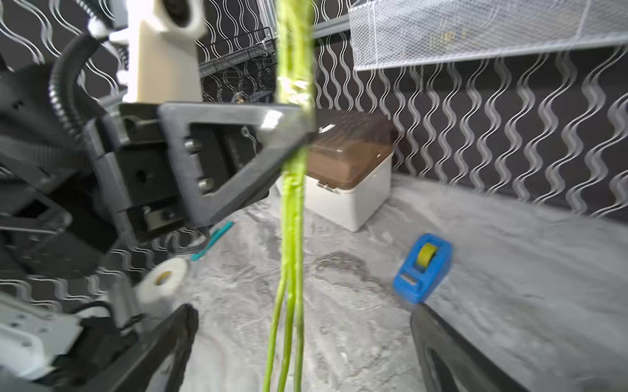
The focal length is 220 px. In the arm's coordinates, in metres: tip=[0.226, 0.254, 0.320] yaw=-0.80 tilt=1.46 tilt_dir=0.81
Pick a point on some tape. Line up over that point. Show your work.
Tape: at (422, 268)
Where the gripper would land: below the image
Error right in the image ≈ 0.145 m
Error up in the image ≈ 0.209 m
Image right, in the arm's axes = (cos(yaw), sin(yaw)) = (cos(-0.80), sin(-0.80)) = (0.697, -0.717)
Image up, in the arm's axes = (-sin(yaw), cos(yaw)) = (0.717, 0.697)
Move = error right · image right + error up · image up = 0.145 · (0.697, -0.717) + 0.209 · (0.717, 0.697) = (0.251, 0.042) m
Target = tip + move = (0.226, 0.254) + (0.251, 0.042) = (0.477, 0.296) m
Distance to move = √(0.251² + 0.042²) = 0.254 m
Already lined up (within 0.02 m)? 0.254 ≥ 0.02, so no
